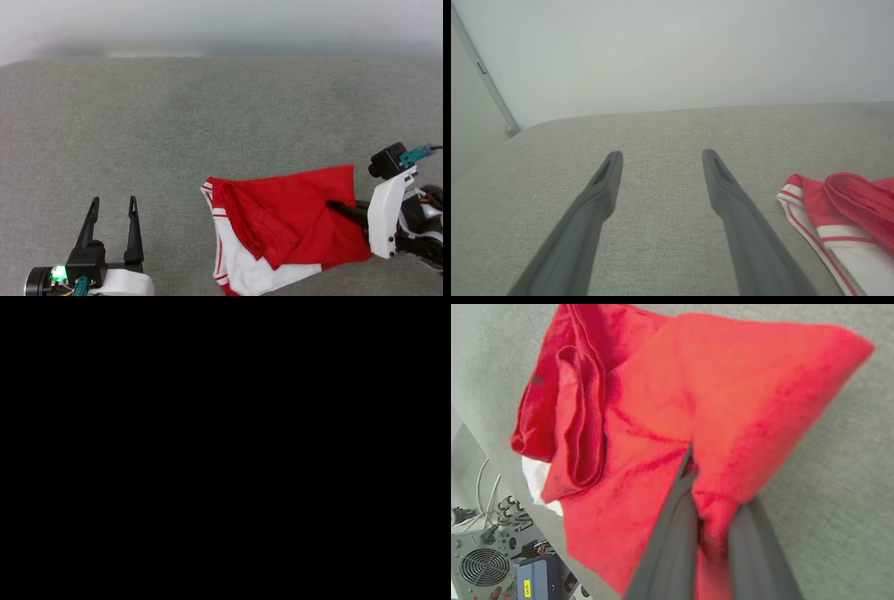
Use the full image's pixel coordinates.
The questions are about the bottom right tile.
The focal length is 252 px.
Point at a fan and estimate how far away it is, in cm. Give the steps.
Position in the image: (484, 567)
Edges: (484, 548), (484, 586)
Apparent size = 586 - 548 = 38 px
Physical size ~ 10.0 cm
Depth = focal length * physical size / apparent size = 252 * 10.0 / 38 = 66.3 cm
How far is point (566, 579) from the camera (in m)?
0.485
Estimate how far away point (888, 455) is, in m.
0.123
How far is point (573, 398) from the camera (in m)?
0.156
